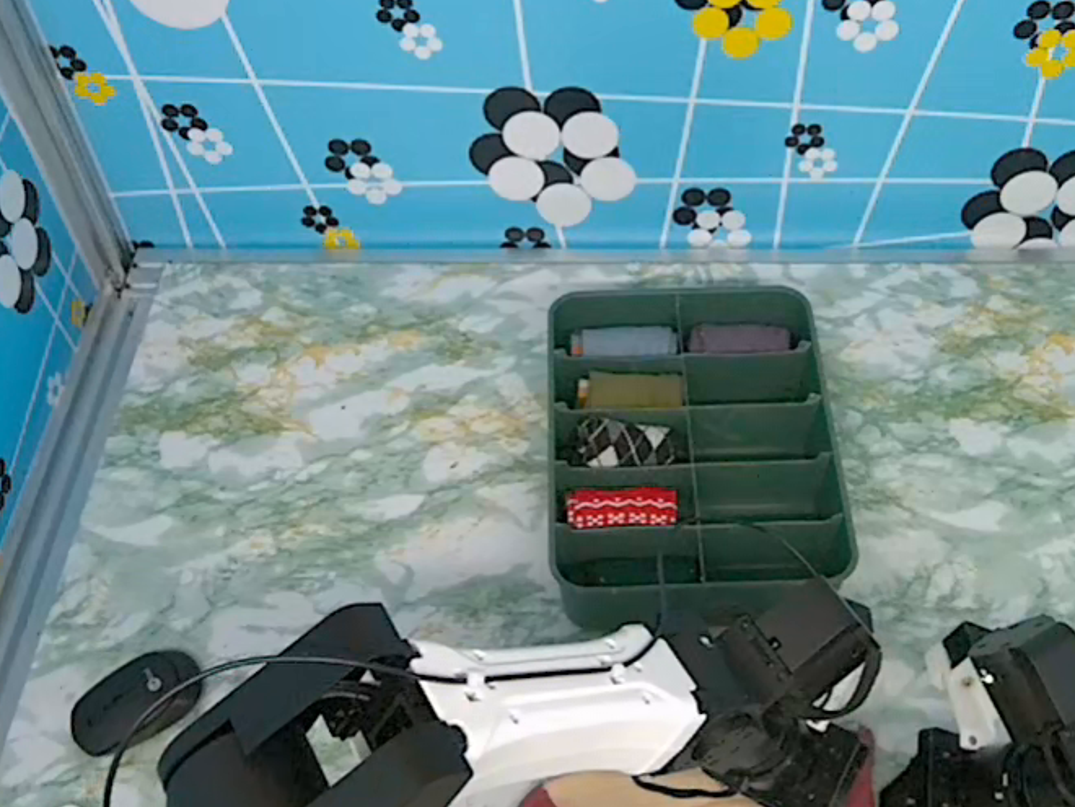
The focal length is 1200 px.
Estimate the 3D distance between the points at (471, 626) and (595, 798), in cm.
17.7
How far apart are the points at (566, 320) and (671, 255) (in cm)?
24.0
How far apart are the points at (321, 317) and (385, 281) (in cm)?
7.4
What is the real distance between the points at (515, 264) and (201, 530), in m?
0.404
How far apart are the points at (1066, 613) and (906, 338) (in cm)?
30.7
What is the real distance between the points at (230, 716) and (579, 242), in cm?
81.6
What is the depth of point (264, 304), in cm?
119.0
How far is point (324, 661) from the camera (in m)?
0.503
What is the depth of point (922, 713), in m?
0.915
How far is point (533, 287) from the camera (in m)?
1.214
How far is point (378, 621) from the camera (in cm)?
51.9
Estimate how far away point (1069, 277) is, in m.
1.207
